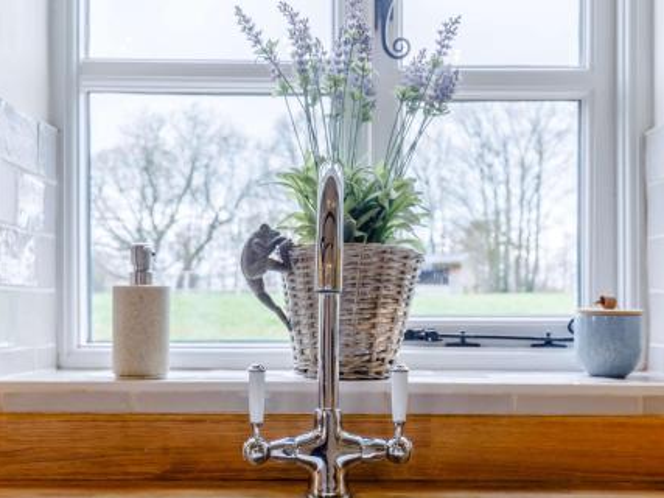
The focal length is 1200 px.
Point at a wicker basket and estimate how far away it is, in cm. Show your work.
Location: (358, 307)
Endpoints: (299, 371), (406, 249)
Size in pixels = sqrt((406 - 299)**2 + (371 - 249)**2) = 162 px
Real size ~ 21.0 cm
Distance from the camera = focal length * real size / size in pixels = 1200 * 21.0 / 162 = 155.6 cm
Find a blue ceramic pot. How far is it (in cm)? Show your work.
Location: (608, 341)
Endpoints: (599, 308), (619, 377)
Size in pixels = sqrt((619 - 599)**2 + (377 - 308)**2) = 72 px
Real size ~ 9.5 cm
Distance from the camera = focal length * real size / size in pixels = 1200 * 9.5 / 72 = 158.3 cm
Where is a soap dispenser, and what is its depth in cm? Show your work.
Location: (142, 321)
Endpoints: (140, 377), (142, 243)
Size in pixels = sqrt((142 - 140)**2 + (377 - 243)**2) = 134 px
Real size ~ 17.5 cm
Distance from the camera = focal length * real size / size in pixels = 1200 * 17.5 / 134 = 156.7 cm
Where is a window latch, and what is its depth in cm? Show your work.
Location: (478, 336)
Endpoints: (405, 336), (574, 340)
Size in pixels = sqrt((574 - 405)**2 + (340 - 336)**2) = 169 px
Real size ~ 24.4 cm
Distance from the camera = focal length * real size / size in pixels = 1200 * 24.4 / 169 = 173.3 cm
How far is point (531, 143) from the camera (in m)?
1.759
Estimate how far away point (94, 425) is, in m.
1.544
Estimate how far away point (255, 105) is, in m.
1.759
